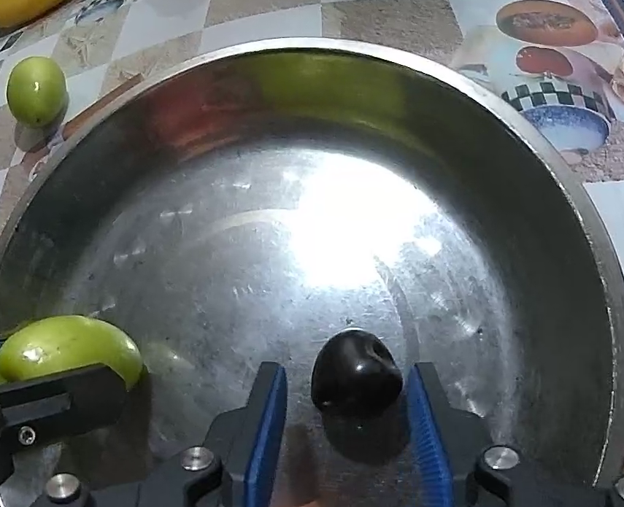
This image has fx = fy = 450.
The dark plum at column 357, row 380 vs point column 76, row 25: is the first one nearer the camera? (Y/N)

Y

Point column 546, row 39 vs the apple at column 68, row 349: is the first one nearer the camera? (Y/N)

N

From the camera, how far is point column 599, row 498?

6.2 cm.

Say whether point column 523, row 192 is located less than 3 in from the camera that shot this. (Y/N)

N

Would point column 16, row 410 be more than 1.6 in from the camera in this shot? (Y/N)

Y

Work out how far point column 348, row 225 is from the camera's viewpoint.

It's 16.4 cm away.

